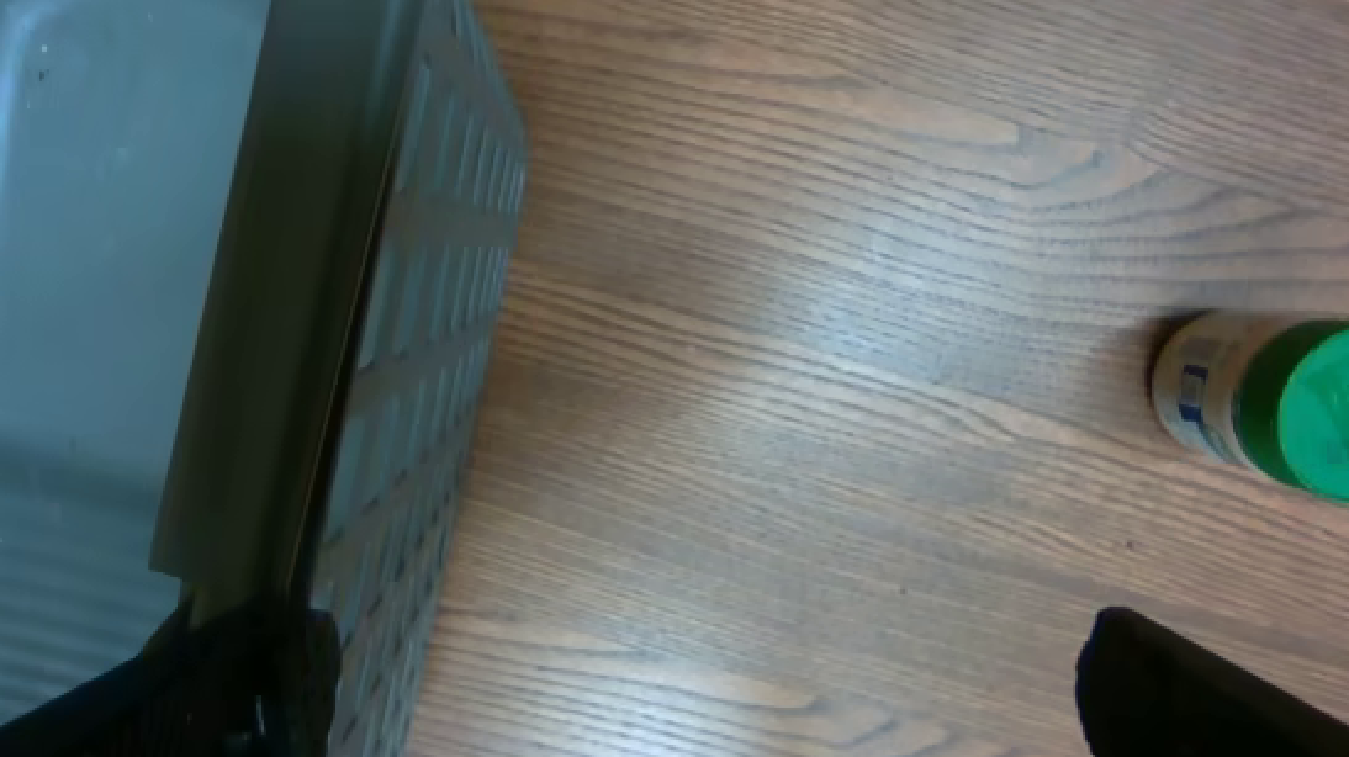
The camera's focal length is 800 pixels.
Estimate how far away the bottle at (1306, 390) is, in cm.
29.6
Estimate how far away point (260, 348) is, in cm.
10.0
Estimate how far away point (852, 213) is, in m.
0.36
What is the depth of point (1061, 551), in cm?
38.3
